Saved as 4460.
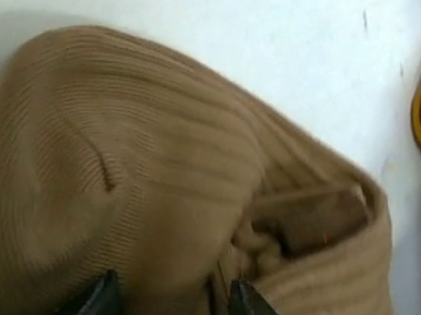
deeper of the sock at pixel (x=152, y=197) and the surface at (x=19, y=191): sock at pixel (x=152, y=197)
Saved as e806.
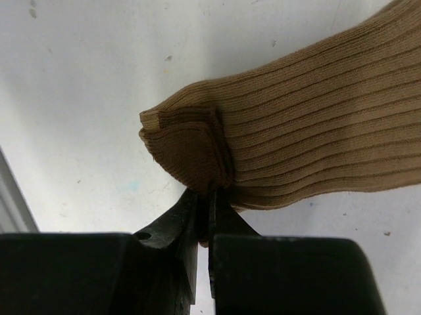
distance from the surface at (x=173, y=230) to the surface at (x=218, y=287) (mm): 52
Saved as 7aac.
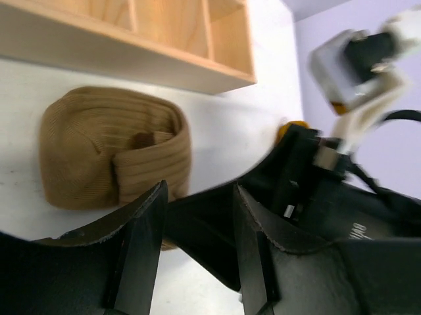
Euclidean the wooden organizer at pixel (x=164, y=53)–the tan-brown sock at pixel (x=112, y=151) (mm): 71
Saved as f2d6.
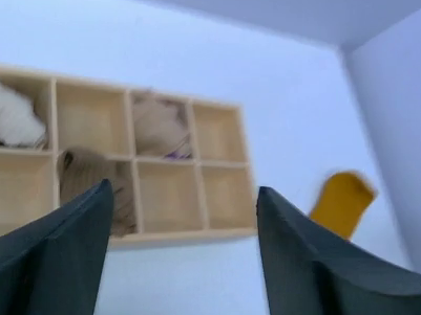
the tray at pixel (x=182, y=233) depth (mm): 409
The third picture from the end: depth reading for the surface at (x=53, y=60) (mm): 151
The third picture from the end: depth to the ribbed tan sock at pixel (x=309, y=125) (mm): 112
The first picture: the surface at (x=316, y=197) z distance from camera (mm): 169
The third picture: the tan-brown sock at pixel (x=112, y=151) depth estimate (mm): 160
